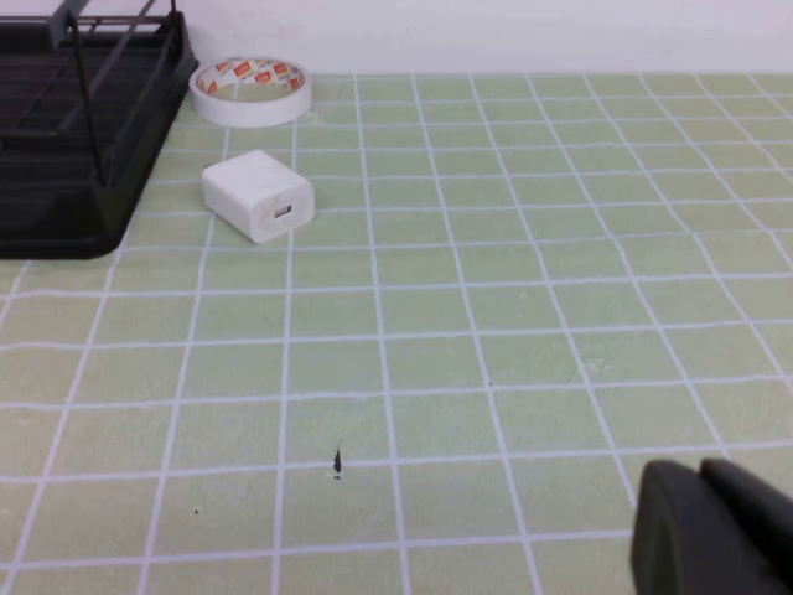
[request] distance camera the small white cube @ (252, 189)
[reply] Maybe 44.3 centimeters.
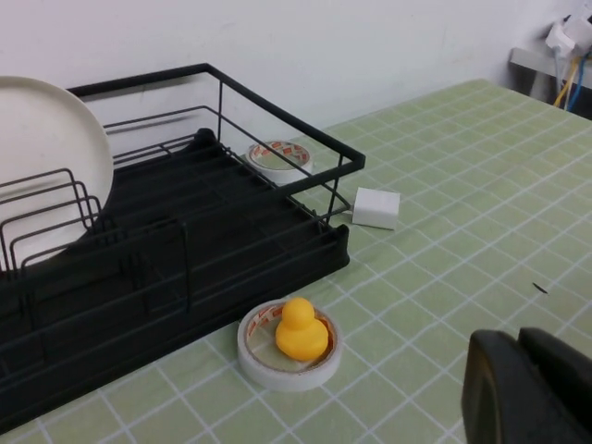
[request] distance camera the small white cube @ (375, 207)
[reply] Maybe 65.8 centimeters.
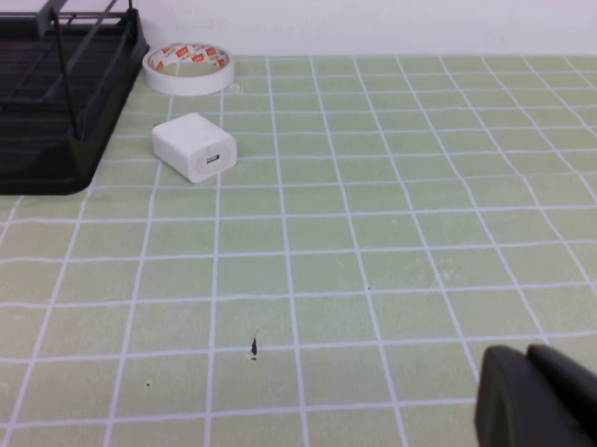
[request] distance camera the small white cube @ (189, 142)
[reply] Maybe 44.3 centimeters.
